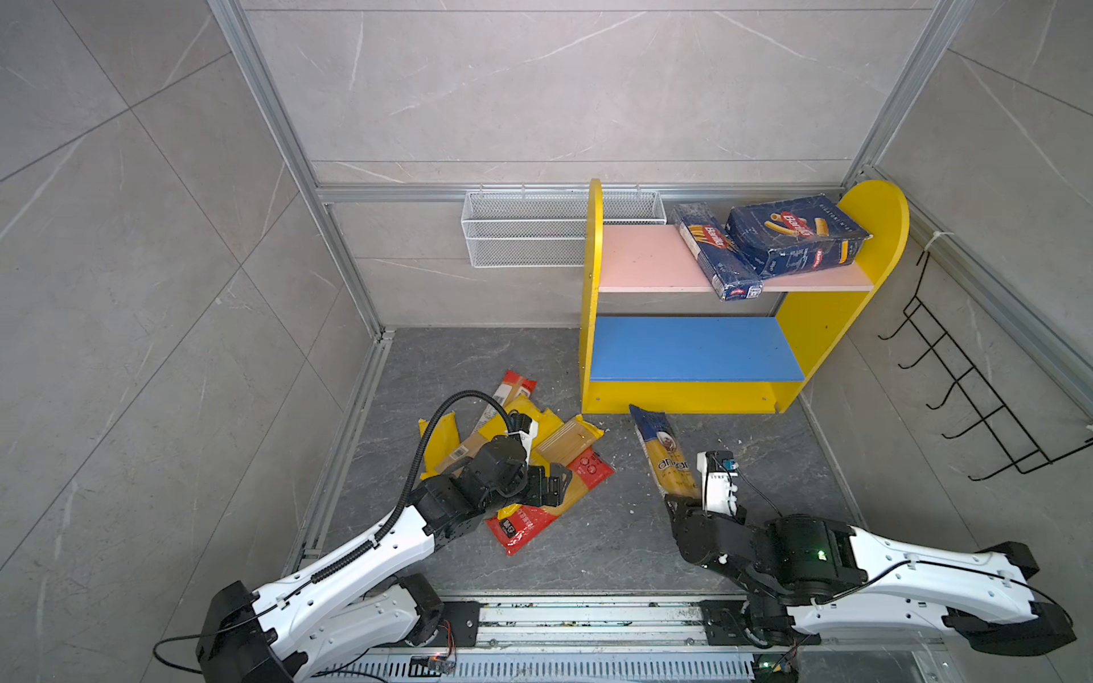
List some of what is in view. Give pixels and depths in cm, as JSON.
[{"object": "white wire mesh basket", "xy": [529, 234], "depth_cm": 89.8}, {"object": "black wire hook rack", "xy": [962, 373], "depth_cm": 69.0}]
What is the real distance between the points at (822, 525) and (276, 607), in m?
0.587
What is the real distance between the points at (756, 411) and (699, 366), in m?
0.222
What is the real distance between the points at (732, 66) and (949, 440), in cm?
76.5
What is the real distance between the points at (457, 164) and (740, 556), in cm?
88.3
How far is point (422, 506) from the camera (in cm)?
52.8
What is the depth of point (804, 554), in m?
0.451
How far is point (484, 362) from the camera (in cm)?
115.5
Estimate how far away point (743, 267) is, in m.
0.704
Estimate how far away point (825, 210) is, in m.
0.771
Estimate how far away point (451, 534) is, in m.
0.525
